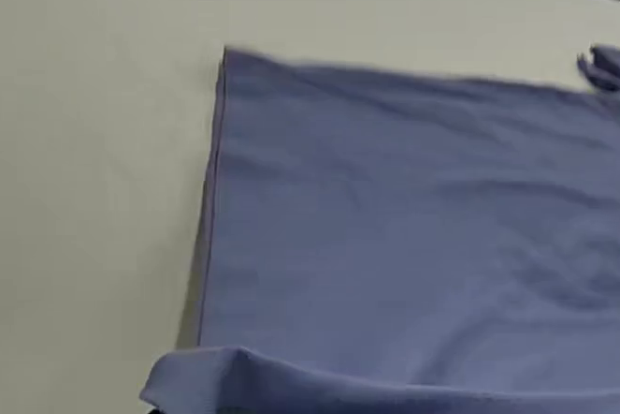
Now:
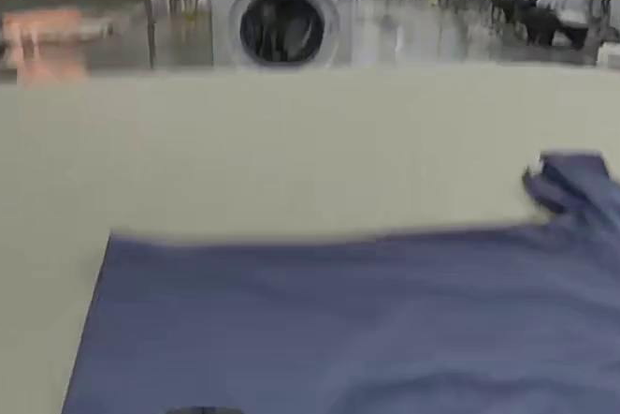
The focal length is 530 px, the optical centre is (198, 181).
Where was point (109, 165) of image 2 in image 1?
[193, 7]
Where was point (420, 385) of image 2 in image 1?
[523, 186]
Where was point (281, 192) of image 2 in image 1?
[364, 40]
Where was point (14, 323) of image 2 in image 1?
[136, 113]
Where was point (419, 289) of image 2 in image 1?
[505, 121]
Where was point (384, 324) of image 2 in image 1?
[483, 140]
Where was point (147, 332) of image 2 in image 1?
[274, 124]
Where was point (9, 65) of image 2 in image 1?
out of view
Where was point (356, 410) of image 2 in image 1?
[475, 197]
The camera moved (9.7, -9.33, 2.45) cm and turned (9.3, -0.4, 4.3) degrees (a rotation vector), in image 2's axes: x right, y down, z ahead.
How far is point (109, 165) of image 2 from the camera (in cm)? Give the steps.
Same point in image 1: (193, 7)
Lens distortion: too large to triangulate
Depth by eye ≈ 65.9 cm
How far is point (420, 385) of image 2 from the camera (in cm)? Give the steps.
Same point in image 1: (523, 186)
Lens distortion: too large to triangulate
Depth by eye ≈ 31.4 cm
